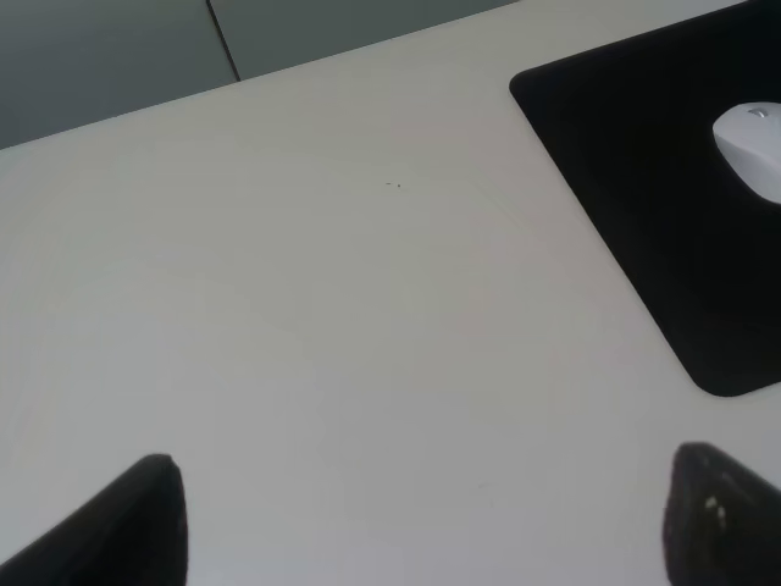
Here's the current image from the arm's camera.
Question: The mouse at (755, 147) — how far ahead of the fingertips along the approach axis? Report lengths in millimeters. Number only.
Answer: 362

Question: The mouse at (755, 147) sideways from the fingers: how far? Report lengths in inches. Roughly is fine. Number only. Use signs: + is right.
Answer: +9

